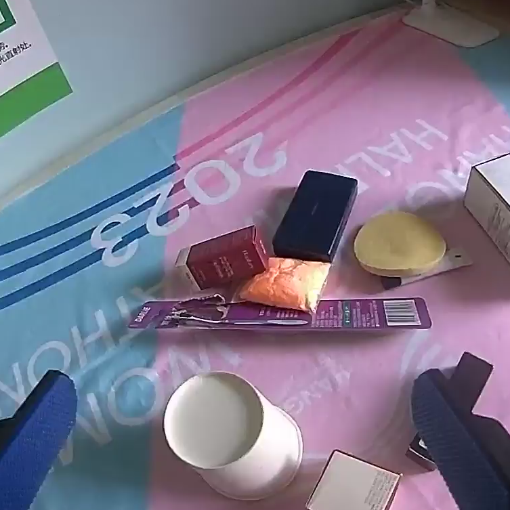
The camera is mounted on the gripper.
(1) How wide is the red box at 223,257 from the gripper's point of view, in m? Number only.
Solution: 0.039
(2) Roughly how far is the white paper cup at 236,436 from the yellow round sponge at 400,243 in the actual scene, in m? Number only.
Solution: 0.207
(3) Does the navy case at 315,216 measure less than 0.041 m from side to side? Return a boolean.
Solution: False
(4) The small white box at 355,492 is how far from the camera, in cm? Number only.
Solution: 19.9
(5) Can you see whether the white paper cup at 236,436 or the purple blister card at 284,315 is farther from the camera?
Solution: purple blister card
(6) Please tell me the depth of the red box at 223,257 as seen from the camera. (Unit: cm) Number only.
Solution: 31.9
